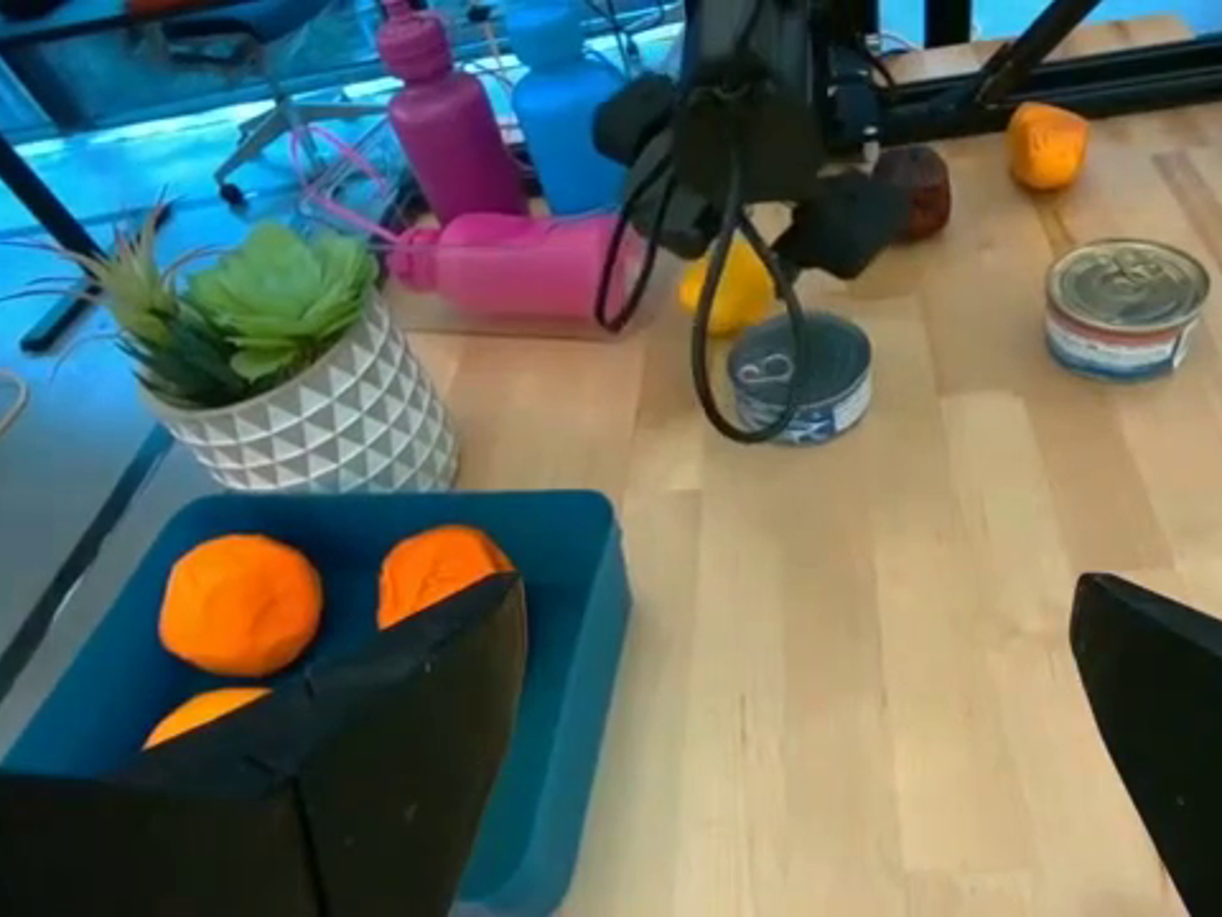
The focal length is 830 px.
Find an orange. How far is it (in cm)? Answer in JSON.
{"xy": [238, 627], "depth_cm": 41.1}
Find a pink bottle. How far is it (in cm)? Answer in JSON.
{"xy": [441, 115], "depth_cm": 58.9}
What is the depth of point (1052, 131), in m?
0.60
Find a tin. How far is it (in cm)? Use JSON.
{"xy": [1126, 284], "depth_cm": 47.6}
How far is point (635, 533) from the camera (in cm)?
47.0
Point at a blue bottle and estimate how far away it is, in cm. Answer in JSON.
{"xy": [571, 77], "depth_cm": 56.6}
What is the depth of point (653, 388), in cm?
54.8
